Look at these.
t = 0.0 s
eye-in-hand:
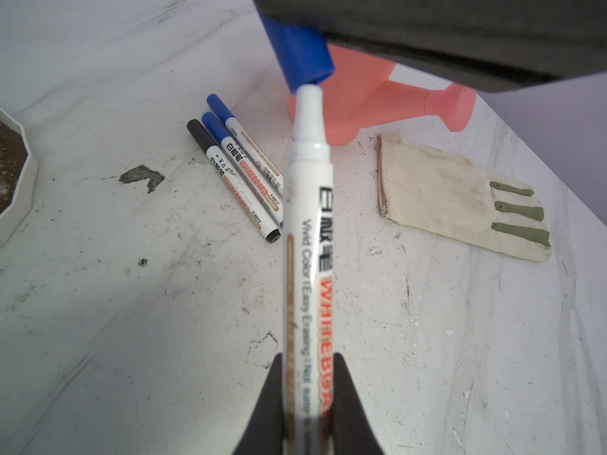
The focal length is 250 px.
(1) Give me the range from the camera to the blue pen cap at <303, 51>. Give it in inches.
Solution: 2.5 in
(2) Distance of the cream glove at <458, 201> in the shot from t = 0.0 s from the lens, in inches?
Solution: 12.3 in
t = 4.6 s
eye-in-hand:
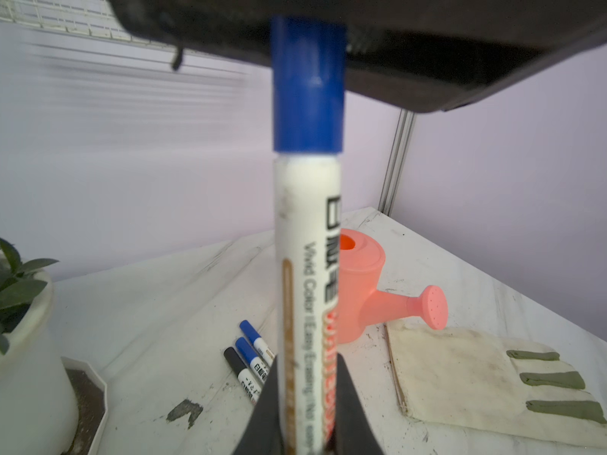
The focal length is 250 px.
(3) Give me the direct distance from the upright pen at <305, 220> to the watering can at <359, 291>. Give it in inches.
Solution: 11.2 in
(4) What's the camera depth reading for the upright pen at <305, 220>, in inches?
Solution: 1.8 in
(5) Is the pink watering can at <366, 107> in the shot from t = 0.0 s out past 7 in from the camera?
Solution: yes
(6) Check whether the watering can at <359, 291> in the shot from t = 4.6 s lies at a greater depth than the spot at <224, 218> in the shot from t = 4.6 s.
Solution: no
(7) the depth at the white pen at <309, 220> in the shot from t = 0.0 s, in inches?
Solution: 2.5 in
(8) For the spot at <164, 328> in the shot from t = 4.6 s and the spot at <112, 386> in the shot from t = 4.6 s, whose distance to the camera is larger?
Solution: the spot at <164, 328> in the shot from t = 4.6 s
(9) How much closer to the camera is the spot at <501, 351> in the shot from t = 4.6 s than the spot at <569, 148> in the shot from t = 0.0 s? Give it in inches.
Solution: 3.9 in
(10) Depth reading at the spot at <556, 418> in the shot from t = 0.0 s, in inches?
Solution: 9.0 in
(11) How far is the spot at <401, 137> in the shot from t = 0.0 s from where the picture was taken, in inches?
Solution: 13.2 in
